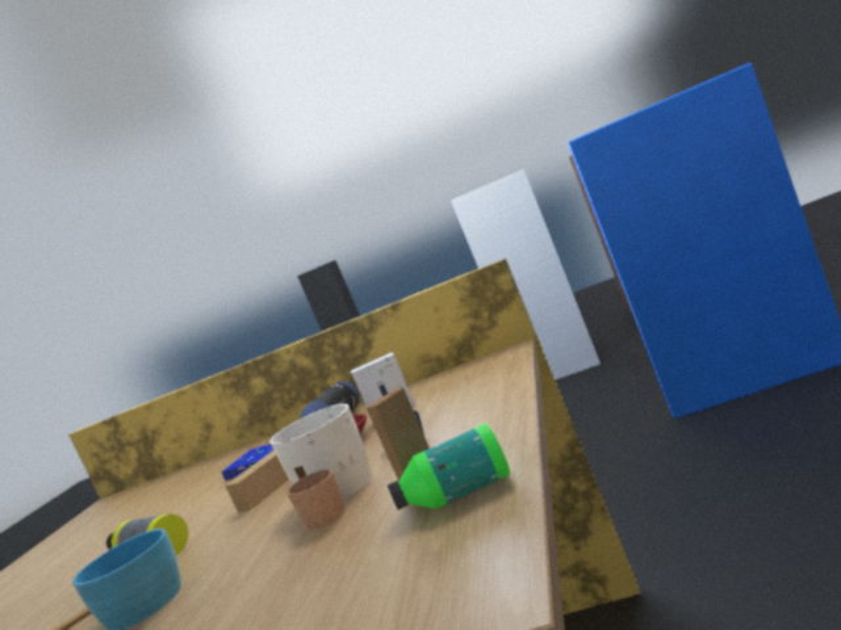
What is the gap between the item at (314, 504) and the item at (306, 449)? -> Around 8 mm.
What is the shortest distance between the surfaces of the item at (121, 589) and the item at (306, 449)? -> Around 165 mm.
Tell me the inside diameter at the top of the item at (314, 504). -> Around 58 mm.
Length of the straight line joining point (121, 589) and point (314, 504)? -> Around 233 mm.
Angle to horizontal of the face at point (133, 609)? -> Around 77°.
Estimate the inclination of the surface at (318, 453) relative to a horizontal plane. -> Around 88°.
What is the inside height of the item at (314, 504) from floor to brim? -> Around 49 mm.
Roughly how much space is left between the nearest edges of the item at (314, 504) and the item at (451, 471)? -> Around 109 mm.
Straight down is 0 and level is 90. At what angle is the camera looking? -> Around 84°.
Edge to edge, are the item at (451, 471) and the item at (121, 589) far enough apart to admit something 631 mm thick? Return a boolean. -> False
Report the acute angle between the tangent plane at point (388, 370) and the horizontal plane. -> Around 90°.
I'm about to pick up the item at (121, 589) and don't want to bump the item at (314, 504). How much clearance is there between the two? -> Around 154 mm.
